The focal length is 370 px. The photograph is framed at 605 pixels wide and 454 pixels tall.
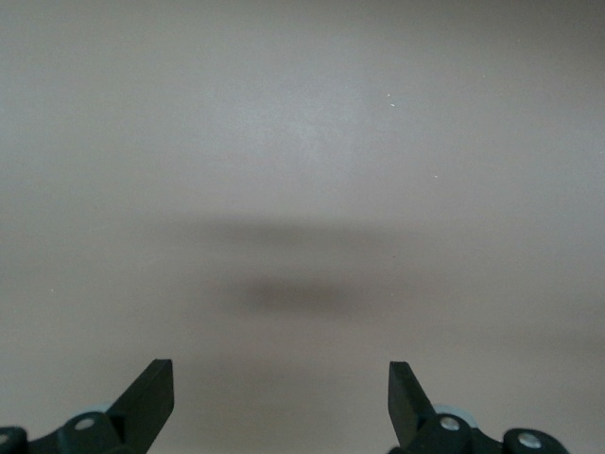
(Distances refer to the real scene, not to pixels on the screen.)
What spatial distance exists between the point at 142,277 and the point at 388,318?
0.326 m

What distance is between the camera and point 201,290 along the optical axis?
1.558ft

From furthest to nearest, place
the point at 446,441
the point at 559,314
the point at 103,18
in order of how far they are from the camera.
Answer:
the point at 559,314 → the point at 103,18 → the point at 446,441

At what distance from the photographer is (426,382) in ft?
1.768

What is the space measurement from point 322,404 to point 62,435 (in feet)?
1.517

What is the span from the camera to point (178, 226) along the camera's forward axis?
18.13 inches

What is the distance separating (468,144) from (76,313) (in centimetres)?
54.6

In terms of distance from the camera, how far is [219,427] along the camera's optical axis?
50.7 centimetres

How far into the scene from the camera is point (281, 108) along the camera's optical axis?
441mm

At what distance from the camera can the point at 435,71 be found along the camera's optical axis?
0.437 m

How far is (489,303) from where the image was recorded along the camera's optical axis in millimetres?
483

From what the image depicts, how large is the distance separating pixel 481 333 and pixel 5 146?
62.6cm

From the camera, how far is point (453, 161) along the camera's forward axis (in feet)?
1.487

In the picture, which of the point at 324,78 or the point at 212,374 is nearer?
the point at 324,78

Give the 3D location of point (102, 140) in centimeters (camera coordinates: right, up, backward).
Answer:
(-24.6, 11.1, -44.3)

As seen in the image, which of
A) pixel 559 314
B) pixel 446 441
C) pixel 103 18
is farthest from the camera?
pixel 559 314

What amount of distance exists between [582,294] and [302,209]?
0.390 m

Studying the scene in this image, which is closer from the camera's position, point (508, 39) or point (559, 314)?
point (508, 39)

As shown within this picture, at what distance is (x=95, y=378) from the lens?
0.492 metres

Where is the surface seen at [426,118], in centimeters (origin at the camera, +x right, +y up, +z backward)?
(14.8, 13.8, -44.5)

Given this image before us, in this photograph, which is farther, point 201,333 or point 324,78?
point 201,333

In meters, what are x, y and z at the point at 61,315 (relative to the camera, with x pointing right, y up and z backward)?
(-0.319, -0.109, -0.478)

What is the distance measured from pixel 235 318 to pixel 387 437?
11.90 inches
